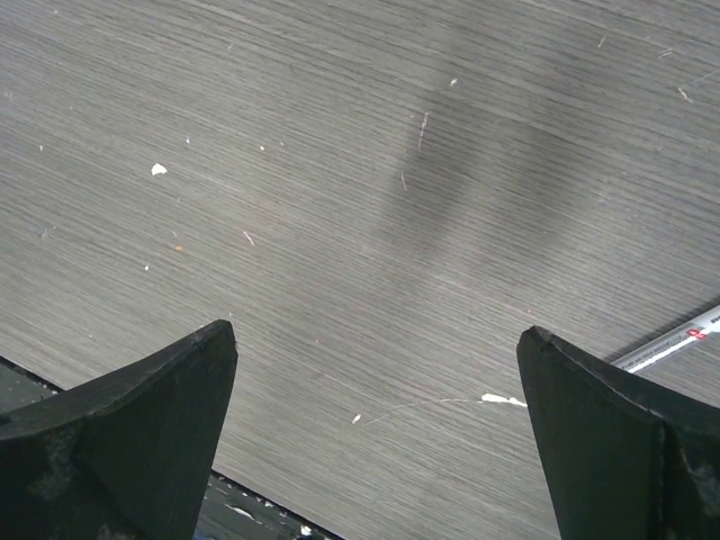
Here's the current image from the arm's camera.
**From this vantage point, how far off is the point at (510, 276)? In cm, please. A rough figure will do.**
The point at (510, 276) sits about 24 cm away.

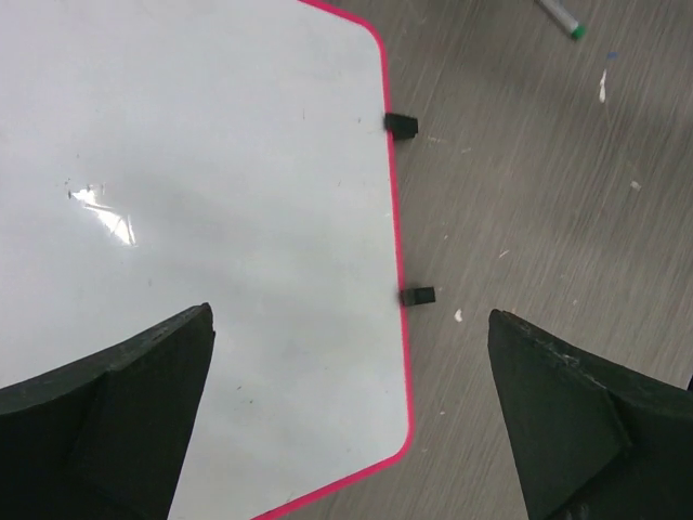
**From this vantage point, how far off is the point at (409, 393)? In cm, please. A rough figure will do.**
The point at (409, 393) sits about 37 cm away.

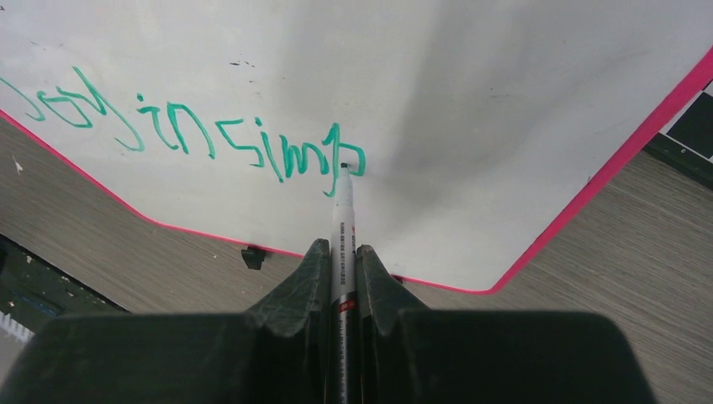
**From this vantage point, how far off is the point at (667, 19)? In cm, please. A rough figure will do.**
The point at (667, 19) sits about 9 cm away.

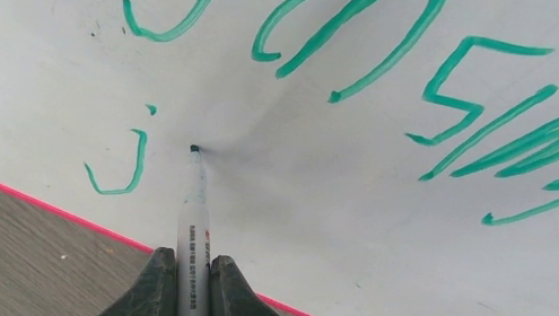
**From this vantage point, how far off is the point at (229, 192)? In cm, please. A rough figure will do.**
The point at (229, 192) sits about 20 cm away.

